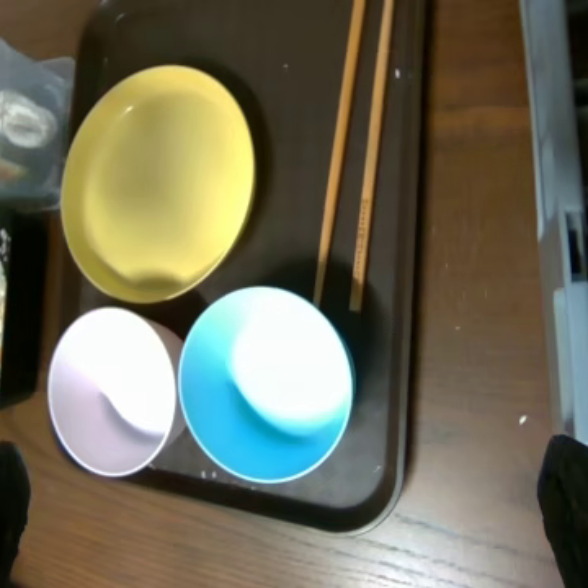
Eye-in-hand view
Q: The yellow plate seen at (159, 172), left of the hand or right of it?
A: left
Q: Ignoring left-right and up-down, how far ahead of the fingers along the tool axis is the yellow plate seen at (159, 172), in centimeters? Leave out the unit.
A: 35.4
